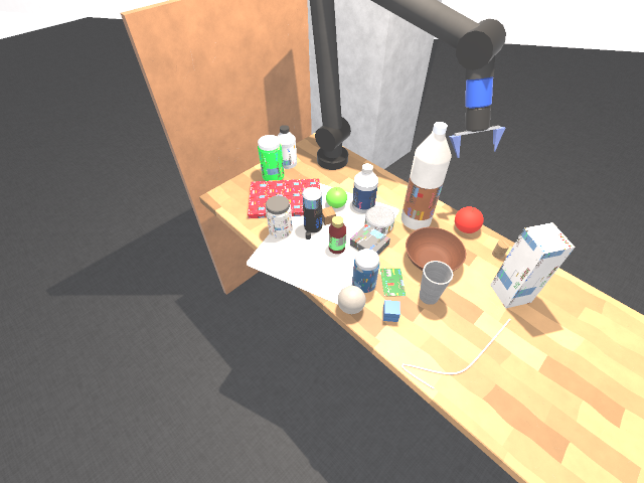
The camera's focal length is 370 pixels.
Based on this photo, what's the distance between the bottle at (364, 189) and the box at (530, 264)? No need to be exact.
About 0.5m.
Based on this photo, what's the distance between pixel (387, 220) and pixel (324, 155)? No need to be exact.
About 0.4m.
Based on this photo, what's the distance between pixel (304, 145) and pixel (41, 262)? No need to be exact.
About 1.4m.
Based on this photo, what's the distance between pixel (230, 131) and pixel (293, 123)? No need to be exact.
About 0.3m.
